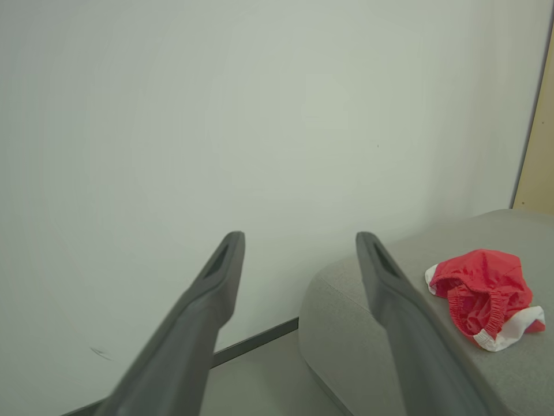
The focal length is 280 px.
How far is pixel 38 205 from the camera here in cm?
58.6

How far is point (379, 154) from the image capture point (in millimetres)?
995

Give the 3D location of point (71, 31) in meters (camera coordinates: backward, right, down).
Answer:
(-0.554, -0.385, -0.331)

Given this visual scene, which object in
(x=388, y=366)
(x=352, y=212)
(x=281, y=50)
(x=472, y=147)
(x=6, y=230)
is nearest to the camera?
(x=388, y=366)

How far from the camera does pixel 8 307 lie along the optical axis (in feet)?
1.93

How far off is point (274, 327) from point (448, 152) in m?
1.05

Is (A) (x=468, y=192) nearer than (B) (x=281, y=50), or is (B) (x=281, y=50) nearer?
(B) (x=281, y=50)

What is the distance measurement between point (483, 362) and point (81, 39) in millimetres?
896

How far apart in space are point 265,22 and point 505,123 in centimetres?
145.3

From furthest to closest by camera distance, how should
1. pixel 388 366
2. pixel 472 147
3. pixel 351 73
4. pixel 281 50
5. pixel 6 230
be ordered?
pixel 472 147, pixel 351 73, pixel 281 50, pixel 6 230, pixel 388 366

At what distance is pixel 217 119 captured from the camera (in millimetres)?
712

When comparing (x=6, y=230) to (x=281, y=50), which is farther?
(x=281, y=50)

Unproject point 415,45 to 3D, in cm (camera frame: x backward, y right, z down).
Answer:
(-95.5, 49.0, -57.6)

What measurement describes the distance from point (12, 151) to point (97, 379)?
55.6cm

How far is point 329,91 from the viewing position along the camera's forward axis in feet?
2.75

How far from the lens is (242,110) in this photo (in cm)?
73.4

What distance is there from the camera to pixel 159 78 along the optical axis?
638 mm

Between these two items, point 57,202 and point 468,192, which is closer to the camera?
point 57,202

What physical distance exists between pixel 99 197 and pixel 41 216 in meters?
0.11

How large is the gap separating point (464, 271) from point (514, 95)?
4.919 feet

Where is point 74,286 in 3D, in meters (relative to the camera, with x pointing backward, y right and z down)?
(-0.641, -0.445, 0.173)

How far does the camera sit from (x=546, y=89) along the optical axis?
133.1 cm

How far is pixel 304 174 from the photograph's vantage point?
86.4 cm
